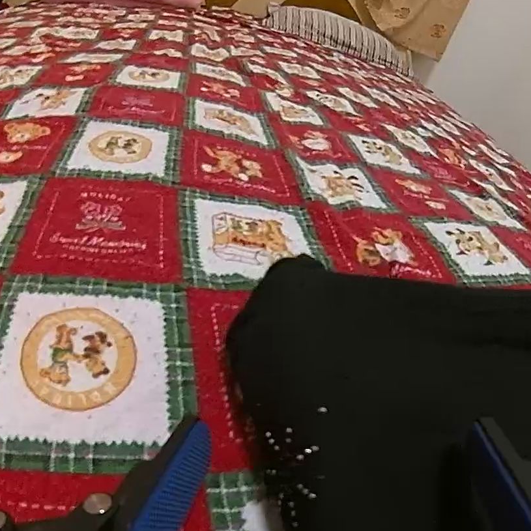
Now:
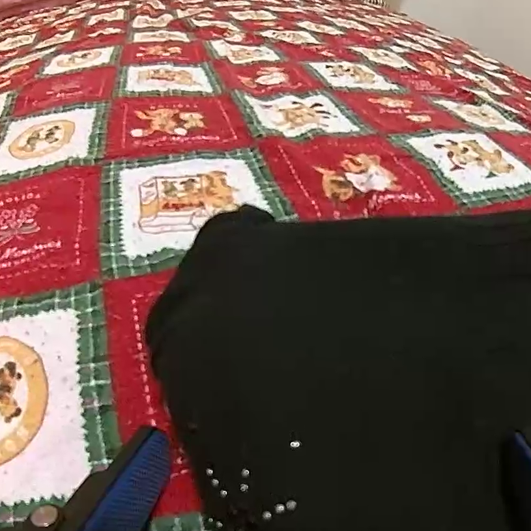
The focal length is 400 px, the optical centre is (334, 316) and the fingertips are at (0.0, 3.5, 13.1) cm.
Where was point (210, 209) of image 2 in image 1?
[269, 251]
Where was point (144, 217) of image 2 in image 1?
[217, 244]
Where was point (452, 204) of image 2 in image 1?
[455, 282]
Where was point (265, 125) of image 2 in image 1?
[313, 189]
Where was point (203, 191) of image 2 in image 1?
[264, 234]
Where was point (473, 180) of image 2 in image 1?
[473, 265]
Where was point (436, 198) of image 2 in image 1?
[443, 275]
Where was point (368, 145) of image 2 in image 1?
[393, 222]
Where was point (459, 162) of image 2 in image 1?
[464, 249]
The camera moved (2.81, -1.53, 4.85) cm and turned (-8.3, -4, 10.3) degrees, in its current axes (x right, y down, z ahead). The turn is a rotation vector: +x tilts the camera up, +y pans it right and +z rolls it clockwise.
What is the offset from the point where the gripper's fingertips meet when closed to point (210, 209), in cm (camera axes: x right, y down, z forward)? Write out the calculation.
Match in image 1: (269, 251)
Lens distortion: too large to triangulate
Depth by eye: about 18.2 cm
Right of the camera: about -6.0 cm
Down from the camera: about -5.2 cm
From the fingertips = (right, down, depth) - fingertips = (-6.0, -5.2, 18.2) - (0.0, 3.5, 13.1) = (-6.0, -8.7, 5.1) cm
Would the fingertips close on that exact spot? no
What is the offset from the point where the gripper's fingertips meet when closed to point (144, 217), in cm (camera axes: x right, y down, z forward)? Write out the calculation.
Match in image 1: (217, 244)
Lens distortion: too large to triangulate
Depth by eye: about 16.9 cm
Right of the camera: about -8.9 cm
Down from the camera: about -4.7 cm
From the fingertips = (right, down, depth) - fingertips = (-8.9, -4.7, 16.9) - (0.0, 3.5, 13.1) = (-8.9, -8.2, 3.8) cm
Would the fingertips close on that exact spot? no
